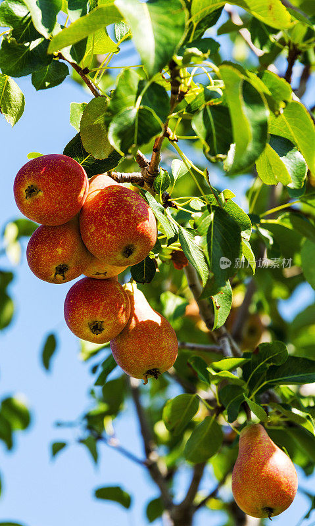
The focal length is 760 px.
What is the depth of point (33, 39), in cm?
68.1
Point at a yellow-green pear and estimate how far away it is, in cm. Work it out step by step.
Location: (262, 475)
Edges: (252, 423), (270, 519)
Span in pixels = √((270 - 252)² + (519 - 423)²) = 98 px
Physical span ≈ 9.7 cm
Depth = focal length × physical span / span in pixels = 760 × 9.7 / 98 = 75.2 cm
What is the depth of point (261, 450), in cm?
77.6
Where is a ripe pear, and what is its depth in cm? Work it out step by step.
Location: (145, 340)
Edges: (134, 285), (146, 382)
Span in pixels = √((146 - 134)² + (382 - 285)²) = 98 px
Physical span ≈ 9.9 cm
Depth = focal length × physical span / span in pixels = 760 × 9.9 / 98 = 76.8 cm
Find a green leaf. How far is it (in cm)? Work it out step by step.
Location: (244, 118)
Edges: (238, 70), (250, 166)
Span in pixels = √((250 - 238)² + (166 - 70)²) = 97 px
Physical span ≈ 7.4 cm
Depth = focal length × physical span / span in pixels = 760 × 7.4 / 97 = 58.0 cm
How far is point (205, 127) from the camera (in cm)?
63.9
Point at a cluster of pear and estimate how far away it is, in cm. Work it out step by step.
Location: (96, 254)
Edges: (43, 156), (156, 377)
Span in pixels = √((156 - 43)² + (377 - 156)²) = 248 px
Physical span ≈ 22.8 cm
Depth = focal length × physical span / span in pixels = 760 × 22.8 / 248 = 69.9 cm
